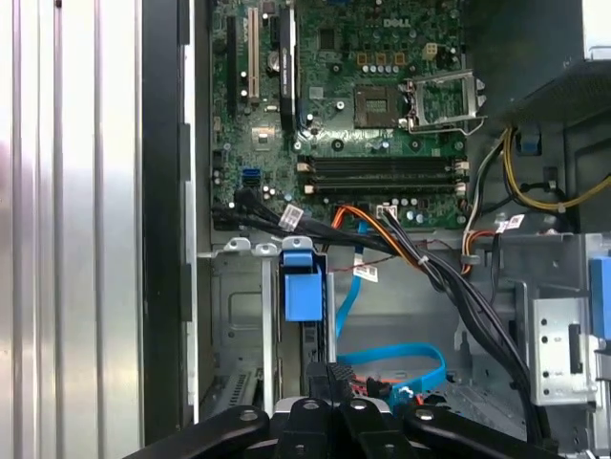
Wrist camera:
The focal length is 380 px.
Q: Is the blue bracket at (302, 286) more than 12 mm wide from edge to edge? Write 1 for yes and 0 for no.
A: 1
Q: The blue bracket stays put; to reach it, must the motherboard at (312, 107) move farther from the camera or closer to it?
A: Closer
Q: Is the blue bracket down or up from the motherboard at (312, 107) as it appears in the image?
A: Down
